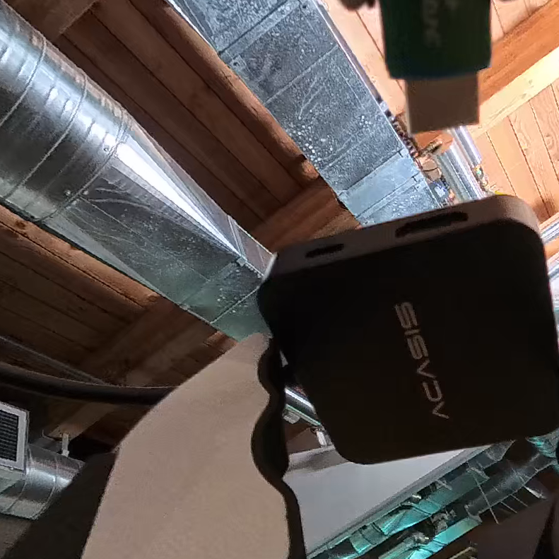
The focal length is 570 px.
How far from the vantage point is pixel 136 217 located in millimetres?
2034

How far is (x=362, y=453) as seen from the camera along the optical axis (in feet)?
0.442

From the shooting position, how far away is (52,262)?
9.793ft

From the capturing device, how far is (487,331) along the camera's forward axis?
112 millimetres

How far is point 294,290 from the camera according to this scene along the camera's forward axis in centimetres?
12.0

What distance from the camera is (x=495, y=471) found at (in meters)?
4.232
